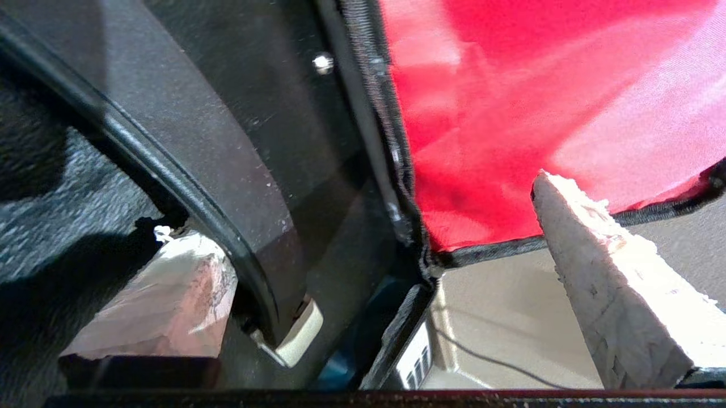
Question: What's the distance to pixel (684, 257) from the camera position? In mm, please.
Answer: 248 mm.

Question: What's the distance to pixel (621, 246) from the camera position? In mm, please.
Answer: 83 mm.

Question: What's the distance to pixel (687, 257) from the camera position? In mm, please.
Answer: 247 mm.

